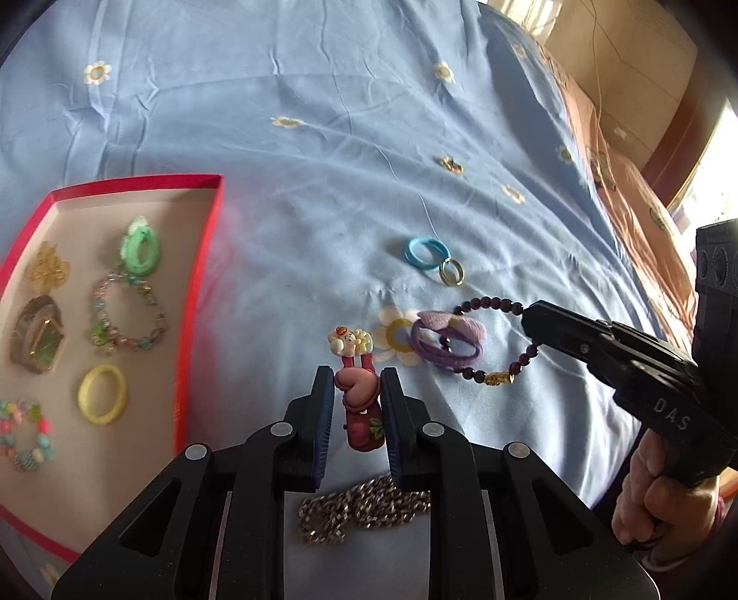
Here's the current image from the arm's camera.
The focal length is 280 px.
The red box at (157, 323) lies at roughly 14.6 cm from the camera.
The pink cartoon hair clip at (358, 401) lies at roughly 11.2 cm from the camera.
The spot at (342, 349) lies at roughly 12.8 cm from the camera.
The spot at (526, 226) lies at roughly 28.7 cm from the camera.
The spot at (482, 259) lies at roughly 24.6 cm from the camera.
The spot at (491, 430) lies at roughly 14.9 cm from the camera.
From the viewpoint of this photo, the spot at (526, 370) is 18.1 cm away.
